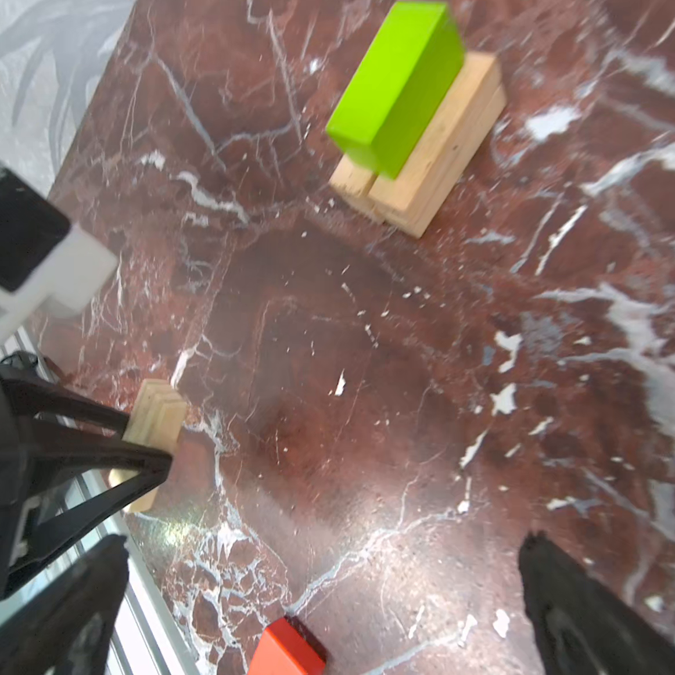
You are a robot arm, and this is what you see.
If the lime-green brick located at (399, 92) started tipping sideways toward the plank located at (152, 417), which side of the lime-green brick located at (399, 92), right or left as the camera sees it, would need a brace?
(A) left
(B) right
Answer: A
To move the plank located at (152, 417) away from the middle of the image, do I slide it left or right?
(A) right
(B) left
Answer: B
